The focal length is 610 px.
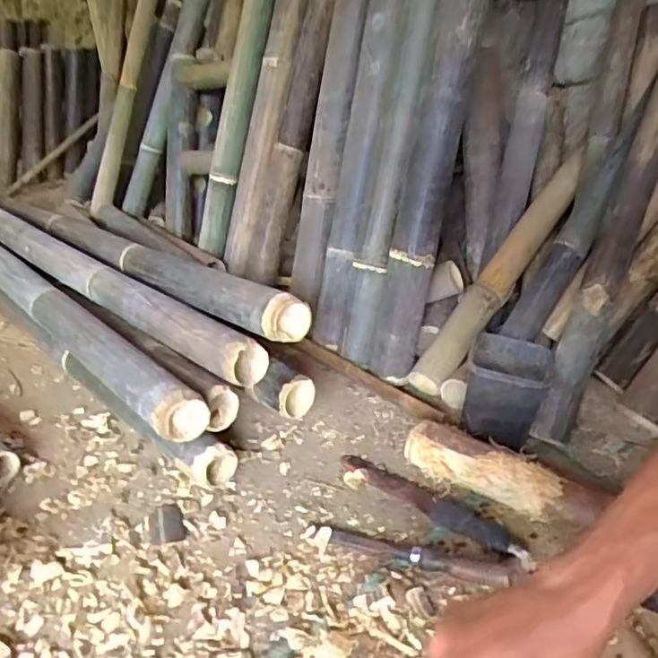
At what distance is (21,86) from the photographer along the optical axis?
86.02 inches

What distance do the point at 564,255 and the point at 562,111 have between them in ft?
1.750

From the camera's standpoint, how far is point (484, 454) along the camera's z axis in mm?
752

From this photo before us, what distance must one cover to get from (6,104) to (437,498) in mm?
2197

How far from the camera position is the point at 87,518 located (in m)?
0.773

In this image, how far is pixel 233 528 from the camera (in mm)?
746

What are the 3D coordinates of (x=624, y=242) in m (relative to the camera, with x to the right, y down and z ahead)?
(0.419, -0.123, 0.865)

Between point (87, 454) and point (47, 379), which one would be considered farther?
point (47, 379)

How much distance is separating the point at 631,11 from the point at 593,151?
9.64 inches

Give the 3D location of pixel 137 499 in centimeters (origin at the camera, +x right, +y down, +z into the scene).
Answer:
(-25.0, 22.3, 79.7)

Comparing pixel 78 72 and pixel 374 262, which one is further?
pixel 78 72

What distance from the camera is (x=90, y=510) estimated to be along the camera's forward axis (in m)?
0.784

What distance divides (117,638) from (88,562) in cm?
11.5

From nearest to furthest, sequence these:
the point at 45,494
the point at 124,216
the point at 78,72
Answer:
the point at 45,494 < the point at 124,216 < the point at 78,72

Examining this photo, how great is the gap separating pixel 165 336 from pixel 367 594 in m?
0.459

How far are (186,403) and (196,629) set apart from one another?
0.243 meters

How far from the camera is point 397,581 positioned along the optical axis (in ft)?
2.148

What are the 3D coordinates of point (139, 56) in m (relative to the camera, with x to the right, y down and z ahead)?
(-0.528, -0.760, 1.699)

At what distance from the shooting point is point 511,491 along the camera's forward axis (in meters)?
0.723

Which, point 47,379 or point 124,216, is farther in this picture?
point 124,216

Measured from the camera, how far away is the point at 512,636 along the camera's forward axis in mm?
374

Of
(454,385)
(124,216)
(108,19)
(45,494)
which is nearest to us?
(45,494)

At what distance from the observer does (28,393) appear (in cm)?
104.3
